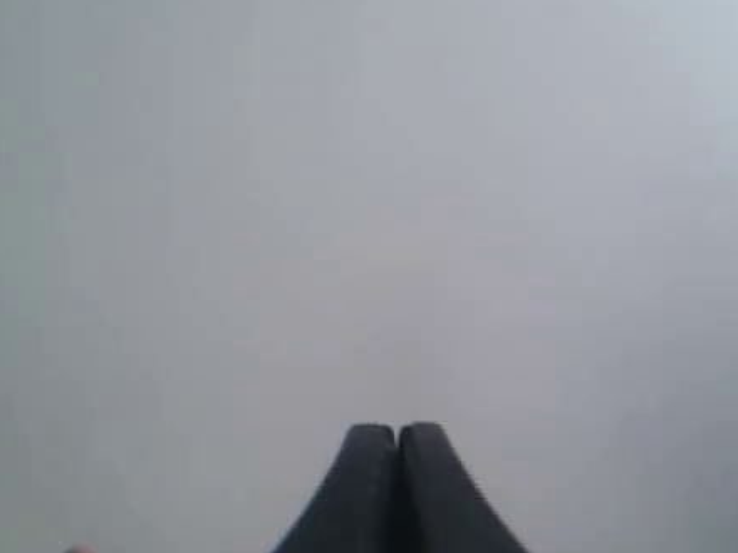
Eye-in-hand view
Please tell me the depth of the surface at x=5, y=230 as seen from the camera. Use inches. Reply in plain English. From where the picture was taken, the surface at x=5, y=230 is about 25.6 in away.
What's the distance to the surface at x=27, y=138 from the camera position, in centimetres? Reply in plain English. From the lens, the surface at x=27, y=138 is about 64.0 cm away.
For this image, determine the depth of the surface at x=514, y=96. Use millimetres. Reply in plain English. The surface at x=514, y=96 lies at roughly 651 mm from the camera.
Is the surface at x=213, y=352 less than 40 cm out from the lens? No.
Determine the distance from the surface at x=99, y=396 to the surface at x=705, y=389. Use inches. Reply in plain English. The segment joining the surface at x=99, y=396 and the surface at x=705, y=389 has a length of 19.7 in.
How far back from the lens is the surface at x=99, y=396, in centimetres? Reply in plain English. In this image, the depth of the surface at x=99, y=396 is roughly 67.1 cm.
